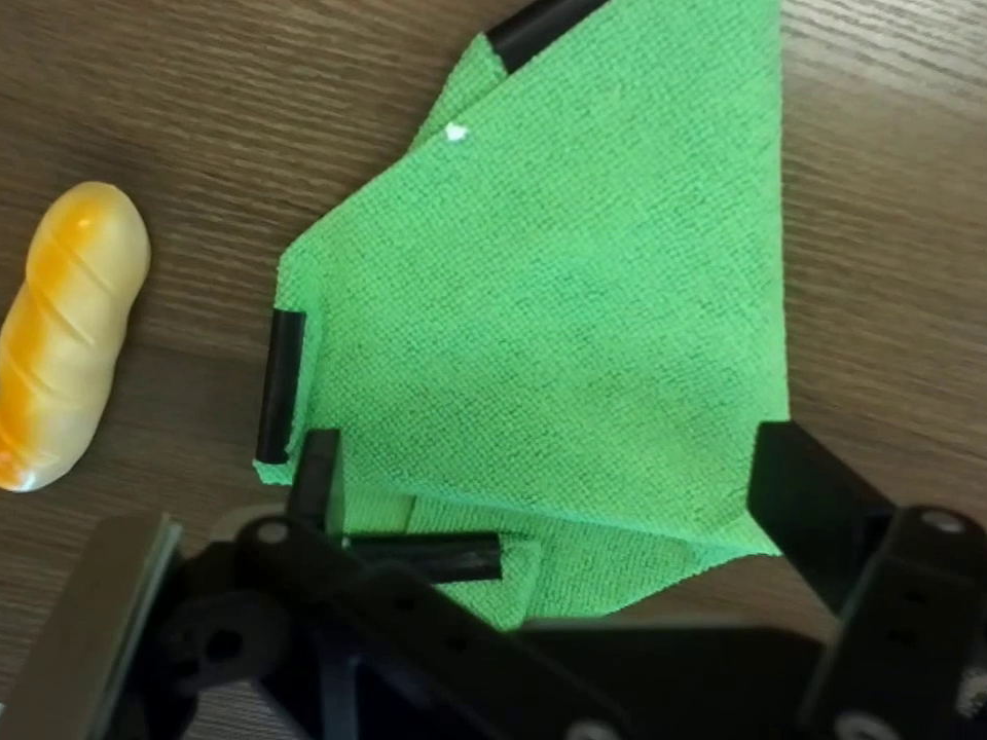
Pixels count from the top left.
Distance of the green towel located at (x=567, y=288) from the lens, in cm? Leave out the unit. 22.3
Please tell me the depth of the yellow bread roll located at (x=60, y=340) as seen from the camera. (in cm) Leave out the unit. 21.7
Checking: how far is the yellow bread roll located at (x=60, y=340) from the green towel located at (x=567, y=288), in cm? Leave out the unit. 14.8
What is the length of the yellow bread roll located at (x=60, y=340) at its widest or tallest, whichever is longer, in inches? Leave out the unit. 4.1
